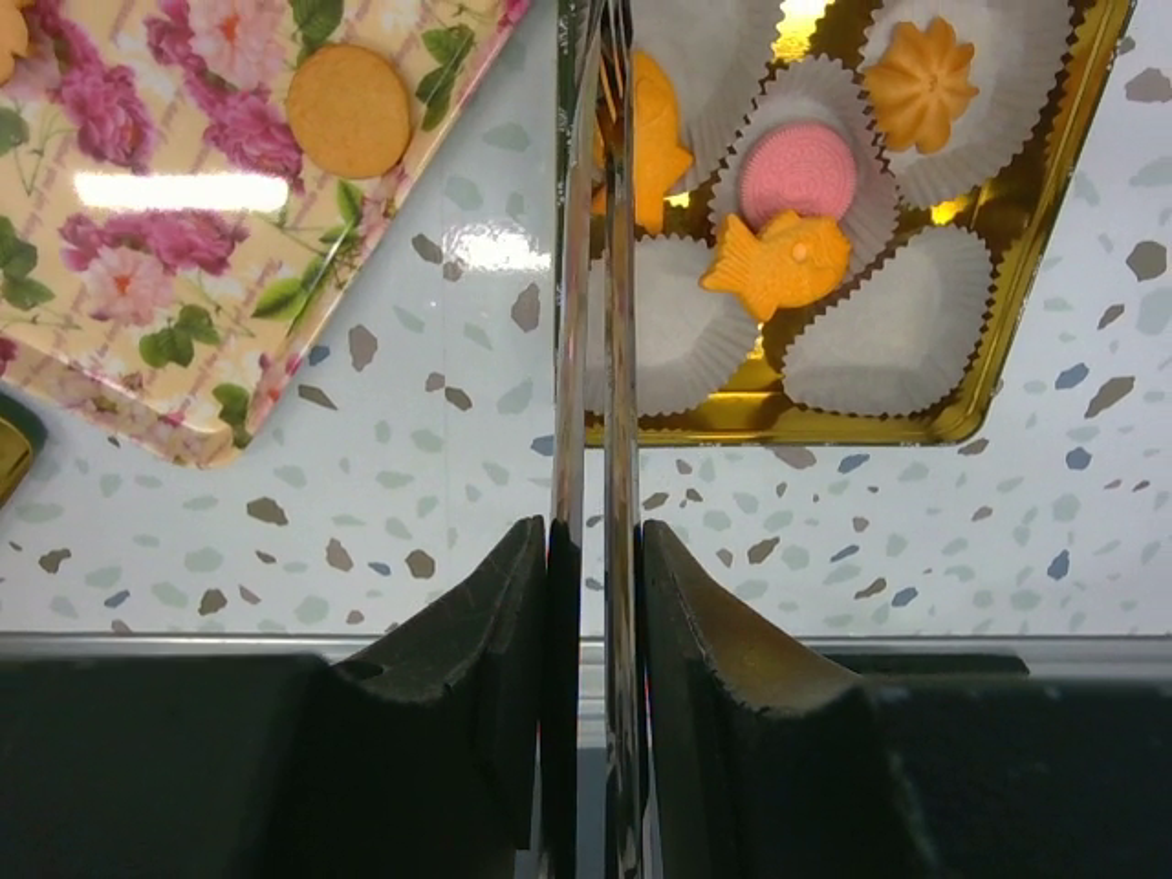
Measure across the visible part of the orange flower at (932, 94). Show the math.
Actual size ~ 3.7 cm
Opposite edges: (879, 58), (963, 115)
Apparent size = sqrt((963 - 879)**2 + (115 - 58)**2) = 102 px
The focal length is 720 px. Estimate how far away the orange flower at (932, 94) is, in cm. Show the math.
Distance = focal length * actual size / apparent size = 720 * 3.7 / 102 = 26.1 cm
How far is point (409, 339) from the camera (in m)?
0.304
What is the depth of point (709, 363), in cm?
28.4
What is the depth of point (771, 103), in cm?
24.7
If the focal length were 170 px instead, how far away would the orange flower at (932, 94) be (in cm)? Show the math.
Distance = focal length * actual size / apparent size = 170 * 3.7 / 102 = 6.2 cm
